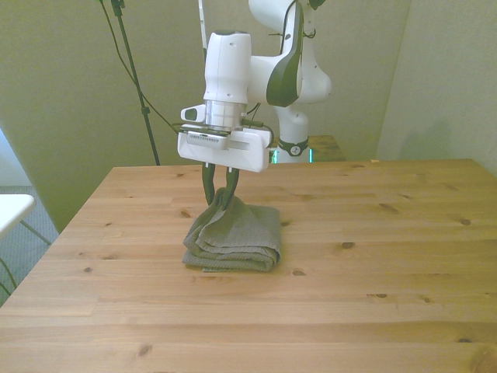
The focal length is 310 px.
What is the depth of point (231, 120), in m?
0.575
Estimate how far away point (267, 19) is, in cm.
70.9
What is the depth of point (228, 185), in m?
0.647
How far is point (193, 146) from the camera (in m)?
0.634
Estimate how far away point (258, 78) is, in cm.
61.0
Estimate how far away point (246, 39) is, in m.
0.554
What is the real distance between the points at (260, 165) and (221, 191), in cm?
10.9
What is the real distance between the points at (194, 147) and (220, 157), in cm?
6.3
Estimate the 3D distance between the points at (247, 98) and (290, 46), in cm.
13.7
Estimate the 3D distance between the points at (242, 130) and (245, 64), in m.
0.119
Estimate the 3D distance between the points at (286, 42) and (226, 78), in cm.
18.4
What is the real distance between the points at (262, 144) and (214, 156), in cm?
10.5
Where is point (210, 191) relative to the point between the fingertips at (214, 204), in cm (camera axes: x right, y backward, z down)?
-0.9, 1.3, -2.9
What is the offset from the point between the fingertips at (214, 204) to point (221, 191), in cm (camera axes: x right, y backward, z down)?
1.8, 2.8, -2.9
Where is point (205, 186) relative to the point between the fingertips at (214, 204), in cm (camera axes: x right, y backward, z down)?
-1.8, 1.4, -4.1
